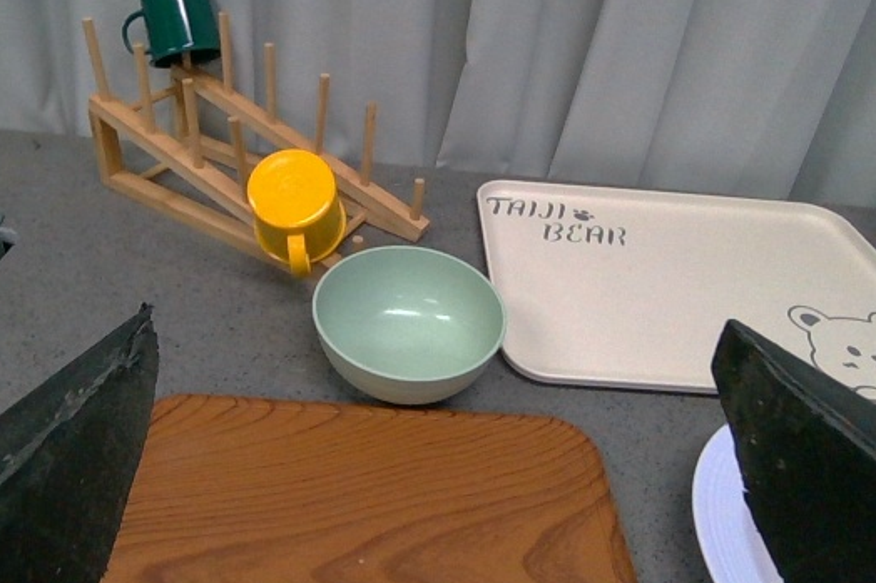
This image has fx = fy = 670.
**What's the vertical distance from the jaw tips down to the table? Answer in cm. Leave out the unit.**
29.7

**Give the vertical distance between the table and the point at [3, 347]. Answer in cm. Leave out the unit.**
0.0

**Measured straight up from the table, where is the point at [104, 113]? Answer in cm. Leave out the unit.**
9.4

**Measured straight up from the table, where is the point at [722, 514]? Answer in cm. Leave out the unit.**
2.7

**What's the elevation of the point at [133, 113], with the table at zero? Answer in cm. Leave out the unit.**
9.4

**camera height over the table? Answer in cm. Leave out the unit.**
36.8

